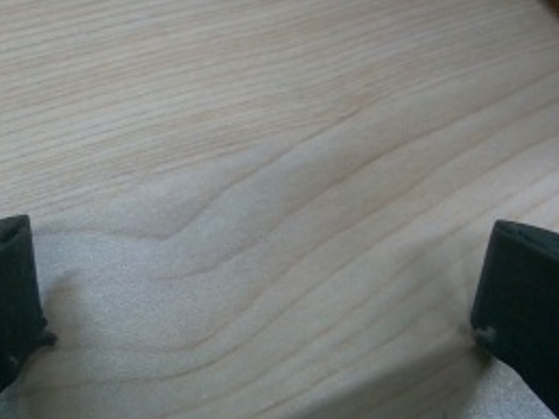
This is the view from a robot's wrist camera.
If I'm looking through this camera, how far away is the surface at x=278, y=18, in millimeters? 137 millimeters.
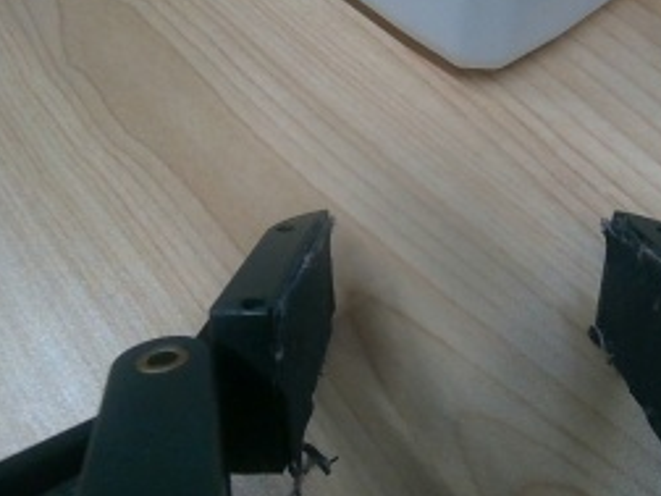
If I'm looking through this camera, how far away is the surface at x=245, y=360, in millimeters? 71 millimeters.
